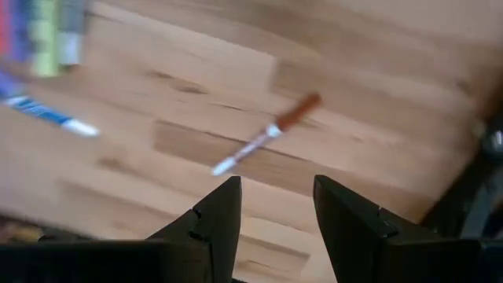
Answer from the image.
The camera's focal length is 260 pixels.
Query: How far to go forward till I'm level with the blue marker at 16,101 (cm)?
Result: Approximately 17.3 cm
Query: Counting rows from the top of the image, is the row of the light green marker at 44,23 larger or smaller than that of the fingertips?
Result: Smaller
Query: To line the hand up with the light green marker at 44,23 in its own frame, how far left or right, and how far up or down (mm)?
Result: 188 mm to the left and 74 mm up
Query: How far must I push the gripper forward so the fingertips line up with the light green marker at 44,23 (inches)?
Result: Approximately 5.4 in
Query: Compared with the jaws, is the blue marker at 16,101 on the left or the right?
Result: Left
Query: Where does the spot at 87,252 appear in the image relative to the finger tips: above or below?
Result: Below
